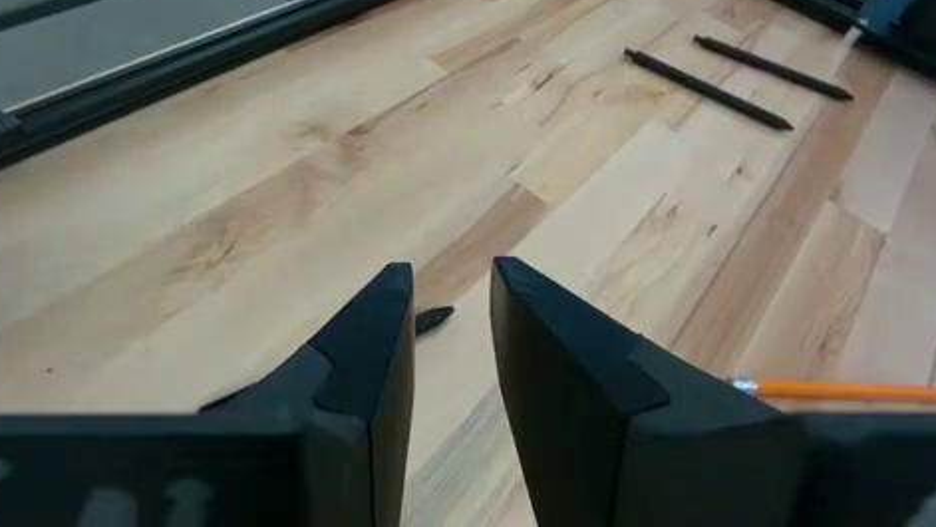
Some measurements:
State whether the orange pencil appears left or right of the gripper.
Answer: Going by the photo, right.
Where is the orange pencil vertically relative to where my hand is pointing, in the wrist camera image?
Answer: 16.7 cm down.
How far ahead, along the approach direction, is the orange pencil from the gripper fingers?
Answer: 18.5 cm in the pointing direction.
